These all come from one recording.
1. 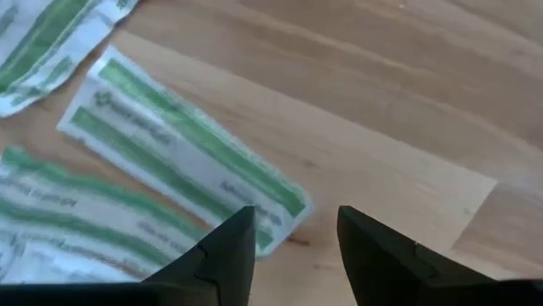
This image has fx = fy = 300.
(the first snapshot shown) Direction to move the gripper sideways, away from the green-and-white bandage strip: right.
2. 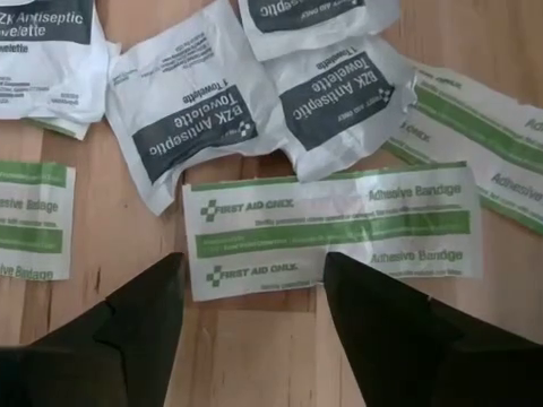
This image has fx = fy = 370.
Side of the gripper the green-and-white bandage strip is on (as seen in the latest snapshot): right
